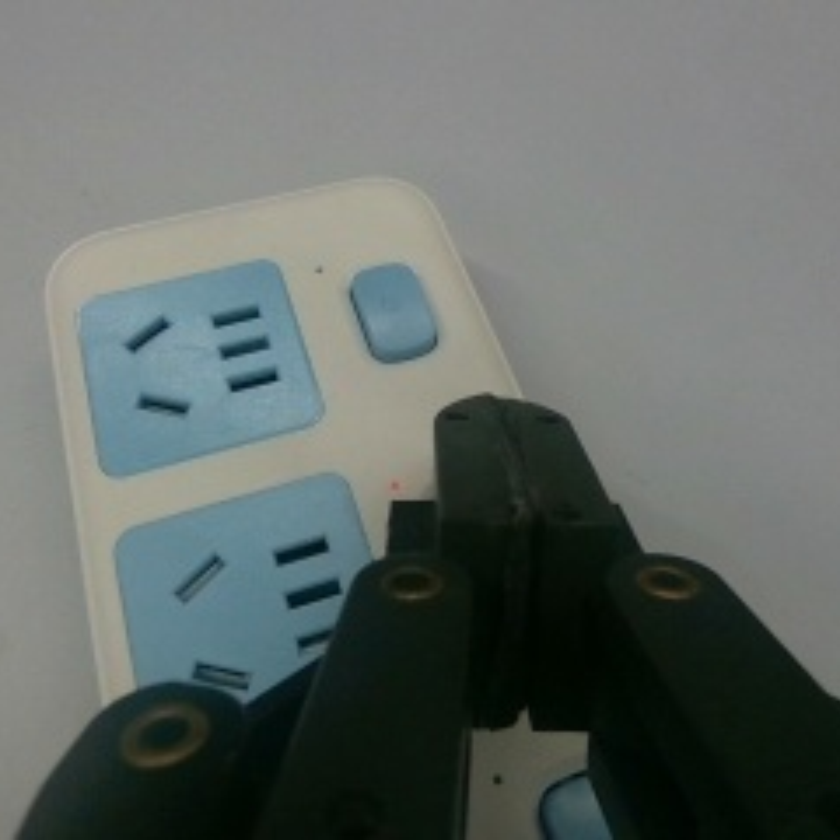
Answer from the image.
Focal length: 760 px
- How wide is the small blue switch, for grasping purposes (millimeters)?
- 12mm
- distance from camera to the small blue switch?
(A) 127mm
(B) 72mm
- A
